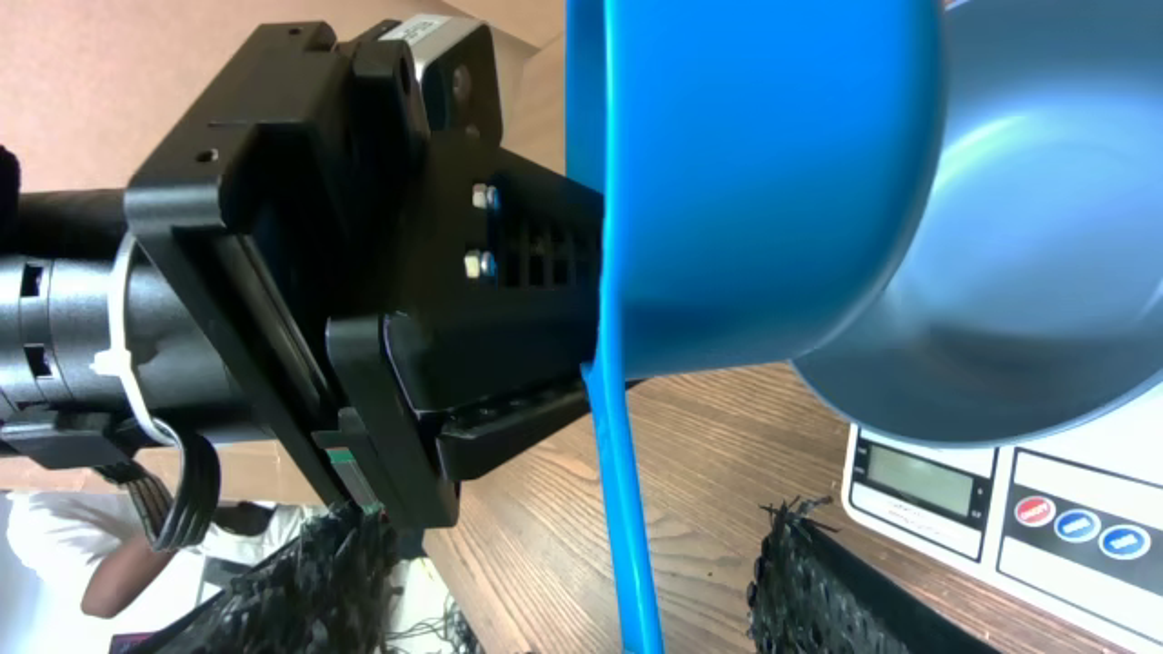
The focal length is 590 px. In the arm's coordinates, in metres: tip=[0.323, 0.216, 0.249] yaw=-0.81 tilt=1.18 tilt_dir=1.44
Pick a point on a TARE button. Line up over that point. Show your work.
TARE button: at (1123, 542)
Going straight down, the gripper lands at: (1121, 552)
Offset right in the picture ≈ 0.001 m
Offset up in the picture ≈ 0.003 m
Picture right, in the arm's axes = (cos(yaw), sin(yaw)) = (cos(-0.81), sin(-0.81)) = (0.689, -0.724)
Picture up, in the arm's axes = (-sin(yaw), cos(yaw)) = (0.724, 0.689)
Move = offset right × picture right + offset up × picture up = 0.001 × (0.689, -0.724) + 0.003 × (0.724, 0.689) = (0.003, 0.001) m
Target = tip + move = (0.323, 0.216) + (0.003, 0.001) = (0.326, 0.217) m
Length of the move = √(0.003² + 0.001²) = 0.003 m
Lined up already (within 0.02 m)? 0.003 < 0.02, so yes
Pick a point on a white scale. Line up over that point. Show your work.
White scale: at (1036, 515)
Going straight down, the gripper lands at: (1121, 552)
Offset right in the picture ≈ -0.024 m
Offset up in the picture ≈ 0.014 m
Picture right, in the arm's axes = (cos(yaw), sin(yaw)) = (cos(-0.81), sin(-0.81)) = (0.689, -0.724)
Picture up, in the arm's axes = (-sin(yaw), cos(yaw)) = (0.724, 0.689)
Move = offset right × picture right + offset up × picture up = -0.024 × (0.689, -0.724) + 0.014 × (0.724, 0.689) = (-0.006, 0.027) m
Target = tip + move = (0.323, 0.216) + (-0.006, 0.027) = (0.317, 0.243) m
Length of the move = √((-0.006)² + 0.027²) = 0.028 m
Lined up already (within 0.02 m)? 0.028 ≥ 0.02, so no
